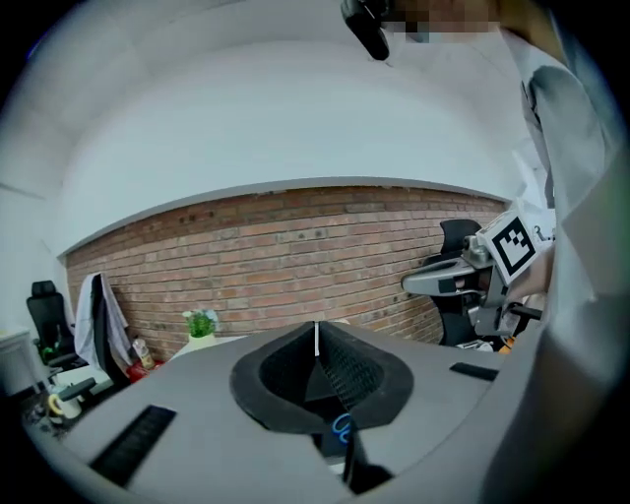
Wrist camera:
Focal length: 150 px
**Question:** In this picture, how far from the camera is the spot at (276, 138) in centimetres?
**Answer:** 59.9

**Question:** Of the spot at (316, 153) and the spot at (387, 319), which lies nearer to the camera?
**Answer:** spot at (316, 153)

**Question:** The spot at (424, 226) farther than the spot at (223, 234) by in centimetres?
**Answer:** 15.9

